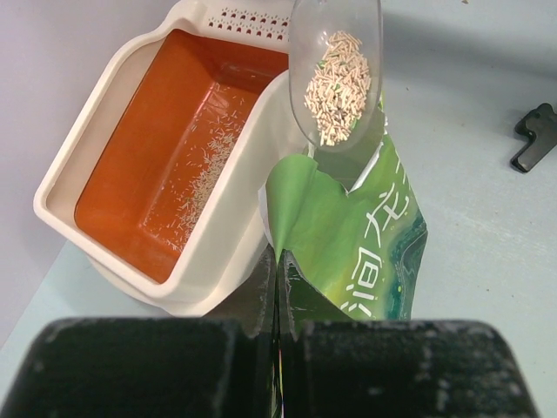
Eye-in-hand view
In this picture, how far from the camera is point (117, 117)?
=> 45.5 cm
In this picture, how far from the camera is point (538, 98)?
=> 39.2 cm
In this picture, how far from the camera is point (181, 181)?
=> 53.3 cm
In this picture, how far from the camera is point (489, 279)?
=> 36.6 cm
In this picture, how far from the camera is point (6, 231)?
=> 51.0 cm
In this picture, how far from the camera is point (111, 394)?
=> 3.0 cm
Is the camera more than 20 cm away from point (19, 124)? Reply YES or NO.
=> YES
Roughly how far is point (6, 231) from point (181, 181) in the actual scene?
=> 27.2 cm
